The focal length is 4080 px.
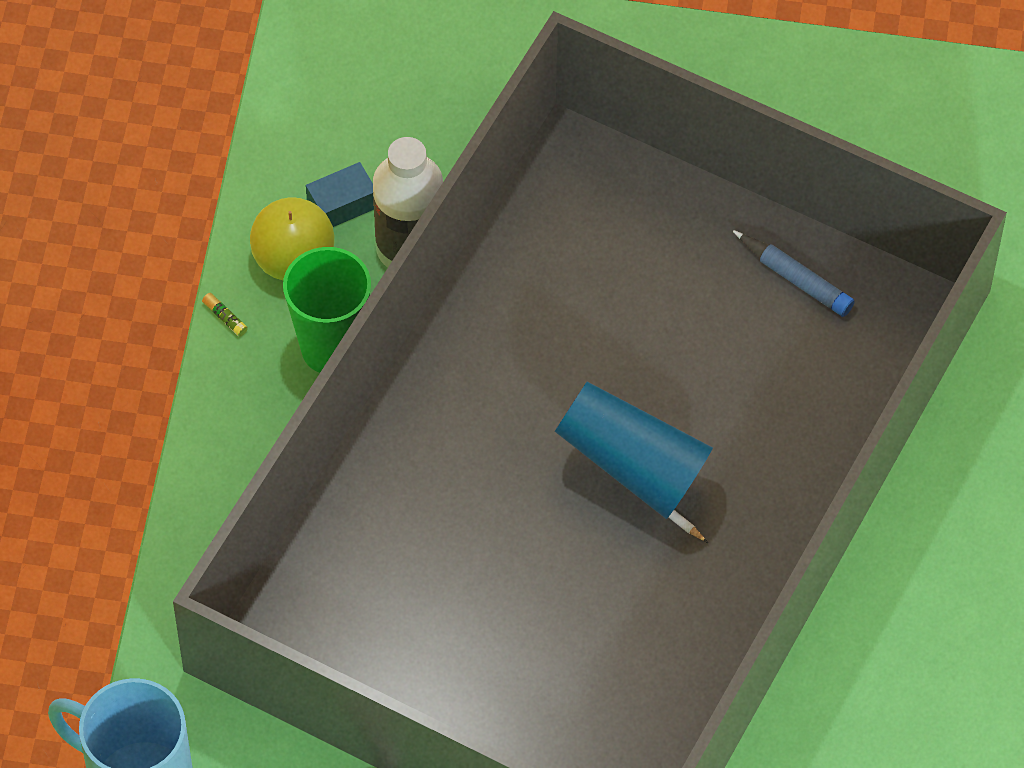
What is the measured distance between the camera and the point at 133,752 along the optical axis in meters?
3.073

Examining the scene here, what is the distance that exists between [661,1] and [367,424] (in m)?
1.270

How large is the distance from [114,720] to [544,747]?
0.325 m

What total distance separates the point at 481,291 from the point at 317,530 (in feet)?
0.823

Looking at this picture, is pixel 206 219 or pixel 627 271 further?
pixel 206 219

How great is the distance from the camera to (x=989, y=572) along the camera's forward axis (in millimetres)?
3156

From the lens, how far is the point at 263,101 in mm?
3367

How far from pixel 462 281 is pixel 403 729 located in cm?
44.9

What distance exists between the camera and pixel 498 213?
3.312m

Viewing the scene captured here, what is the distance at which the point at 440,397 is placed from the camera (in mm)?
3227

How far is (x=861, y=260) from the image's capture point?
3.291m

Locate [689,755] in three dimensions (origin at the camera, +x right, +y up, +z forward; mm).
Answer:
(128, -269, 2948)

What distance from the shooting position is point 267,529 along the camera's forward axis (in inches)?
123.00

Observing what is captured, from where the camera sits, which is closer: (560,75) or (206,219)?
(560,75)

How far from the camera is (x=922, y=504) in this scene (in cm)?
318.5

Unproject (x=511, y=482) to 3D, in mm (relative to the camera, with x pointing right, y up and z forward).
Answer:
(0, -77, 3190)

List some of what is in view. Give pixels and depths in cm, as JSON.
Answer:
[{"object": "cup", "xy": [634, 447], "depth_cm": 312.1}, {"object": "bottle", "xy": [402, 194], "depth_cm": 319.5}]
